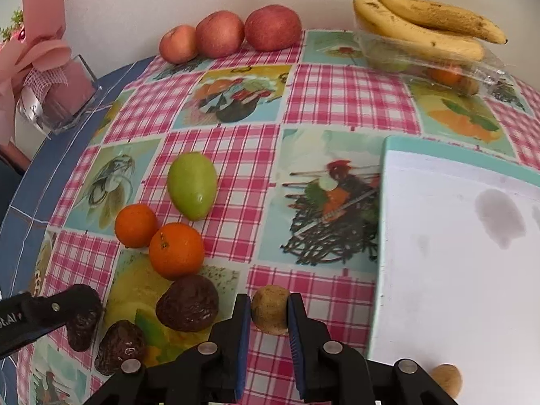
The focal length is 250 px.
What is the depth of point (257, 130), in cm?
20.5
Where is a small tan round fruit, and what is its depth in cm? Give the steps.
Position in the image: (270, 309)
Endpoints: (268, 334), (271, 284)
Size in pixels = sqrt((271 - 268)^2 + (334 - 284)^2) = 50 px
Actual size ≈ 2.6 cm
Distance from the camera = focal length * actual size / size in pixels = 250 * 2.6 / 50 = 13.0 cm
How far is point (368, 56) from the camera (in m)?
0.199
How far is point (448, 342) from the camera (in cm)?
11.3
